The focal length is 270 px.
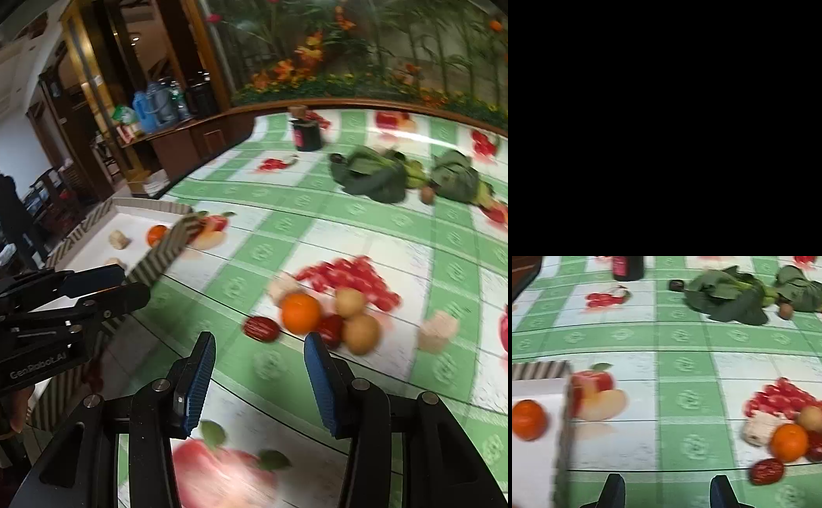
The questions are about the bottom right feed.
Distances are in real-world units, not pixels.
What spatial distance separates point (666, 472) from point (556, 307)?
1.001 feet

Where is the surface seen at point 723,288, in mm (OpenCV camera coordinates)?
(75, -126, 349)

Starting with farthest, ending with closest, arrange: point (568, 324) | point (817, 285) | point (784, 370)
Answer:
point (817, 285), point (568, 324), point (784, 370)

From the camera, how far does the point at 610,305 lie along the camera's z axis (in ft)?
1.217

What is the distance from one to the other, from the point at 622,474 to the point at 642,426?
46mm

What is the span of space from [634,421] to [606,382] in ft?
0.183

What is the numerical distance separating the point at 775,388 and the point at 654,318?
0.174 m

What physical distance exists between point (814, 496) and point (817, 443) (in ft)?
0.138

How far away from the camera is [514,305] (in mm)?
386

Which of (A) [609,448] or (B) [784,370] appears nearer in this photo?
(A) [609,448]

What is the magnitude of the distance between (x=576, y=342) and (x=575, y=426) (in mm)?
124

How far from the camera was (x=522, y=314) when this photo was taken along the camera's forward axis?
0.367 meters

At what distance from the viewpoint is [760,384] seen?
0.845 ft

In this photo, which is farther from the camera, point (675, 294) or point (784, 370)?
point (675, 294)

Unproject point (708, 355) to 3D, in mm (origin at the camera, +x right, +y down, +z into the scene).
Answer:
(44, -29, 288)

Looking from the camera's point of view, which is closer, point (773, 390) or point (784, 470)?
point (784, 470)

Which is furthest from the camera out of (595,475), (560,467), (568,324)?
(568,324)

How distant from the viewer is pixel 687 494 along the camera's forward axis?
176mm

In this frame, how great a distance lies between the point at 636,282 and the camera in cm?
43.5

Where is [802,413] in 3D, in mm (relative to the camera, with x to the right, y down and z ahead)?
(115, 25, 211)

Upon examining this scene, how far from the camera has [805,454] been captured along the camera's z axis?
7.60 inches

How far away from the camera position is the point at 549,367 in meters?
0.221

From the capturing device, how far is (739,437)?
211 mm
